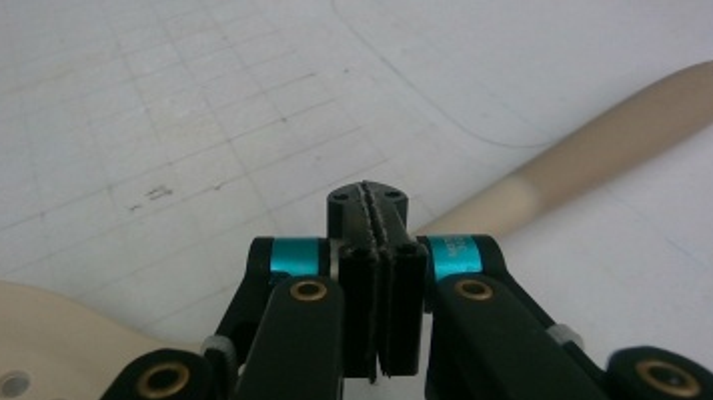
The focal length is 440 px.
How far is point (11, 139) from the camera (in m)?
0.17
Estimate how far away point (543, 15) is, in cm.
21.0
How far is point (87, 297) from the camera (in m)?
0.13
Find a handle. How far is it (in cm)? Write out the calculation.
Pixel: (681, 103)
Opposite edges: (571, 134), (599, 183)
Span in pixels = sqrt((599 - 571)^2 + (183 - 134)^2) = 56 px
Real span: about 2.1 cm
Distance = focal length * real span / span in pixels = 440 * 2.1 / 56 = 16.5 cm
